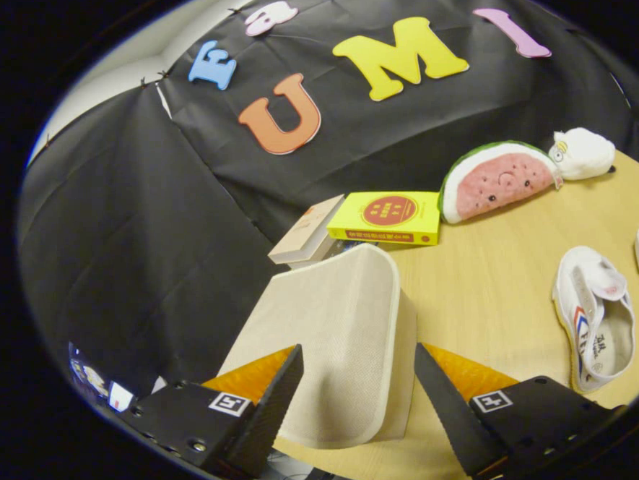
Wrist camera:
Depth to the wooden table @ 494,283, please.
roughly 28.0 cm
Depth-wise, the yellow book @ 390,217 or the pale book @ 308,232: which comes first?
the yellow book
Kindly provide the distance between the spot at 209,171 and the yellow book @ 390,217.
roughly 86.5 cm
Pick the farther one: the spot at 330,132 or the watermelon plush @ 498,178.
the spot at 330,132
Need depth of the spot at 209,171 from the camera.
roughly 94.4 cm
